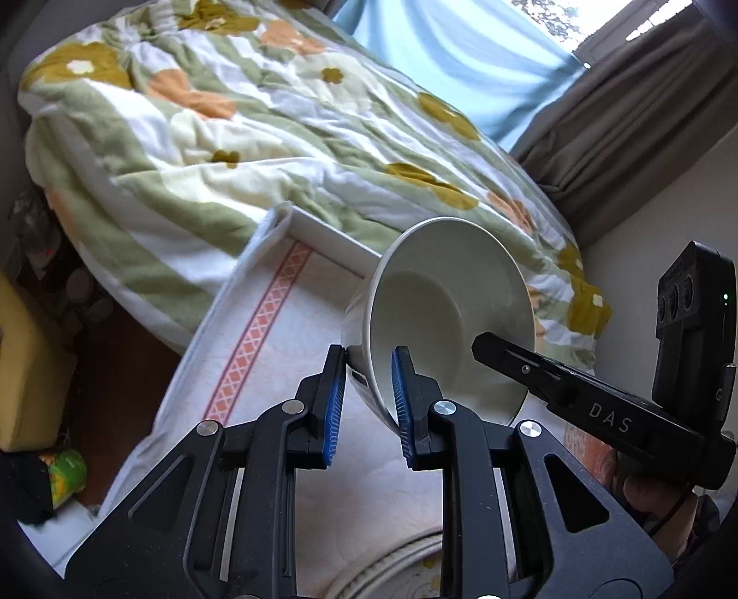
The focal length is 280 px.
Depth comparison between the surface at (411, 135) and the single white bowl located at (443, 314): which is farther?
the surface at (411, 135)
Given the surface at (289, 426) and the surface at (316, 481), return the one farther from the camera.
the surface at (316, 481)
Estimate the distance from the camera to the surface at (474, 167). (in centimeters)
about 76.7cm
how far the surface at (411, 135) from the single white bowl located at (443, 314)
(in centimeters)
about 68.6cm
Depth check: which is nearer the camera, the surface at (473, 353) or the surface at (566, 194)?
the surface at (473, 353)
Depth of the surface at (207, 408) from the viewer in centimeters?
about 15.6cm
